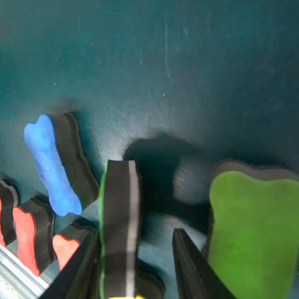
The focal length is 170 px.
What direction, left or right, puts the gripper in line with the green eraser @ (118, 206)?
left

